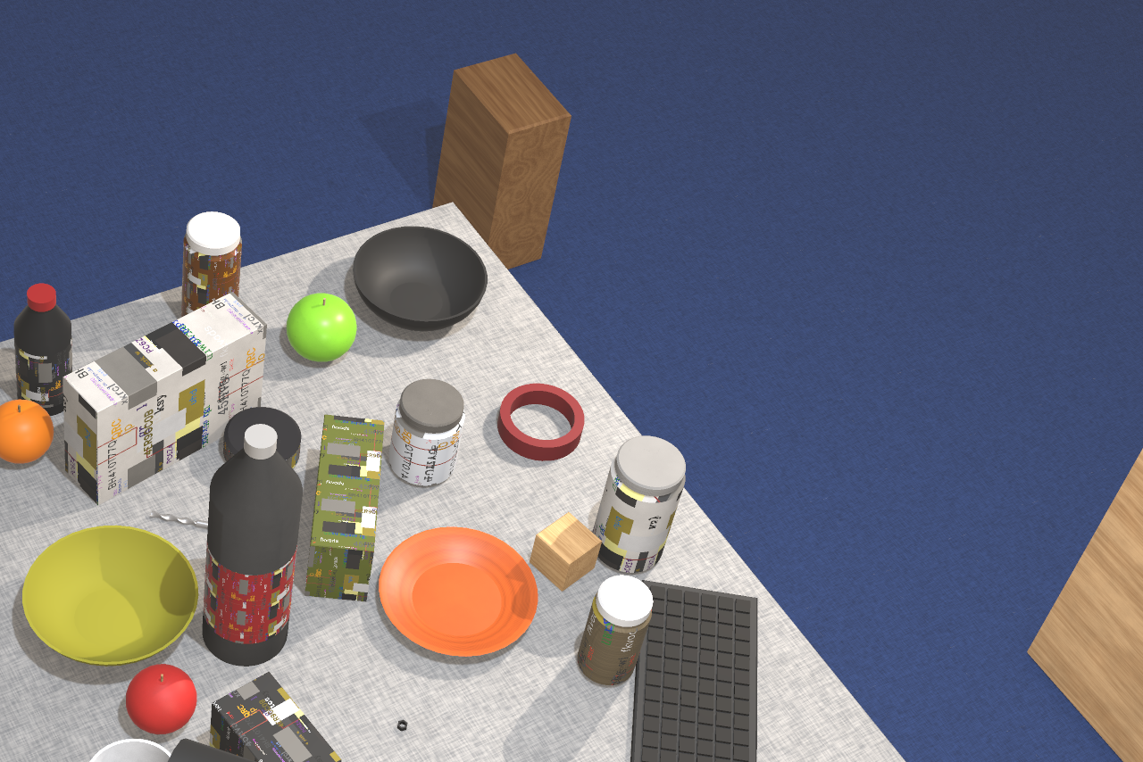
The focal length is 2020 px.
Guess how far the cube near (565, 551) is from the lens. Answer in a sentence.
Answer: The photo places the cube near (565, 551) at a depth of 217 centimetres.
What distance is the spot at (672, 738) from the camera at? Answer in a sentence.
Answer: Along the camera's viewing axis, the spot at (672, 738) is 208 centimetres out.
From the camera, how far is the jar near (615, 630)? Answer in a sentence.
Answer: The photo places the jar near (615, 630) at a depth of 205 centimetres.
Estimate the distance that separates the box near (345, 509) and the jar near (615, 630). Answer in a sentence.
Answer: The vector from the box near (345, 509) to the jar near (615, 630) has a length of 31 centimetres.
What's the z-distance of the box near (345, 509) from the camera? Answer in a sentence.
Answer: Looking through the camera, the box near (345, 509) is about 212 centimetres away.
